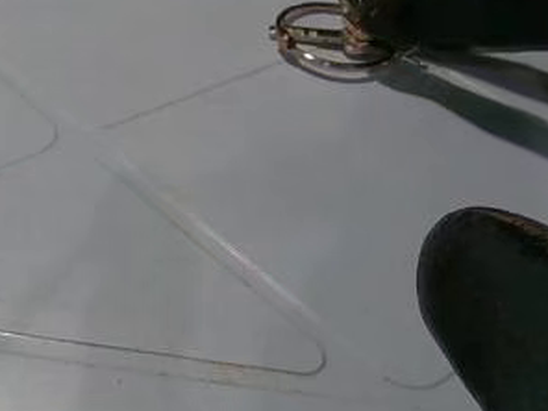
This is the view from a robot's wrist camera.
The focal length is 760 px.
Camera-to-spot at pixel [73, 308] range? Answer: 17.0 cm
Does the spot at pixel [267, 241] appear deeper in the image than the spot at pixel [87, 60]? Yes or no? Answer: No
How much distance separates the camera from the spot at pixel [443, 174]? Answer: 21.9 cm
Tell me how far into the scene the spot at pixel [524, 160] sits, measured from the camera. Answer: 22.7 cm
Please determine whether the spot at pixel [482, 6] is closer to the camera than the spot at pixel [471, 350]. Yes or no? Answer: No
Judging from the image, how far is the spot at pixel [471, 350] from the spot at pixel [524, 160]? Answer: 14.0 cm
